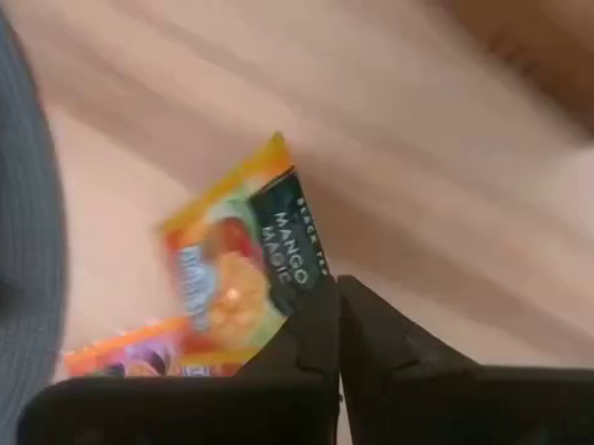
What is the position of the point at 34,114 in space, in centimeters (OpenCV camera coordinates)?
(-11.0, -4.5, 16.6)

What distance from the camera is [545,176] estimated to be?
13.8 centimetres

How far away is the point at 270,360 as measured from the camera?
0.062 meters

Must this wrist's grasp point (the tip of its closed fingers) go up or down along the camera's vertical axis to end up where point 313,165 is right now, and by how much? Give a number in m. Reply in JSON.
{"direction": "up", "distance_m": 0.041}

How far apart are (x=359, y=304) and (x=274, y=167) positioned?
0.061m

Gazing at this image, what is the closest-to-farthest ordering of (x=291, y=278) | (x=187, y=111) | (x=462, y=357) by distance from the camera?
(x=462, y=357), (x=291, y=278), (x=187, y=111)

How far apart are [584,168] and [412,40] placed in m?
0.074

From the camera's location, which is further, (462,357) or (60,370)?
(60,370)

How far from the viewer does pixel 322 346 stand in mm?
66

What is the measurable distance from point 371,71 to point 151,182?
0.096m

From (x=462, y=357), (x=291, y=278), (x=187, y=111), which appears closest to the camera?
(x=462, y=357)

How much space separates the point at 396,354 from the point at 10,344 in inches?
7.33

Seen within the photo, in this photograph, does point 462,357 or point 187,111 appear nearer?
point 462,357

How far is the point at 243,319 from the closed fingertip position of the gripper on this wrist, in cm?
4.2

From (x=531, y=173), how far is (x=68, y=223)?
0.182 m

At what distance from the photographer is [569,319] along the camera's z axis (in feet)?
0.463

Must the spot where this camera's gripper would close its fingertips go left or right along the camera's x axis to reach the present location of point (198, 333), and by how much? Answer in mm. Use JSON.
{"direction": "left", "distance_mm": 48}

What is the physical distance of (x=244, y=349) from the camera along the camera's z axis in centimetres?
13.8

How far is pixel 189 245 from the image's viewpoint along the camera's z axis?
151mm

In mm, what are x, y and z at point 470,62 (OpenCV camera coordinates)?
(60, -56, 139)

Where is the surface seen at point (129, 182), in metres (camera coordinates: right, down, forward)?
(-0.068, -0.016, 0.164)

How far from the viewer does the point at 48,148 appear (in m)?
0.167

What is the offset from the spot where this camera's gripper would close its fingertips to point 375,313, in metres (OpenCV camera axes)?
(0.005, -0.001, -0.029)

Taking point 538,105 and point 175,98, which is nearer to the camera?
point 538,105

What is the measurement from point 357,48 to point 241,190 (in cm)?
6.7

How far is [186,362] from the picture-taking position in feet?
0.525

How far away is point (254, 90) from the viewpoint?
152 millimetres
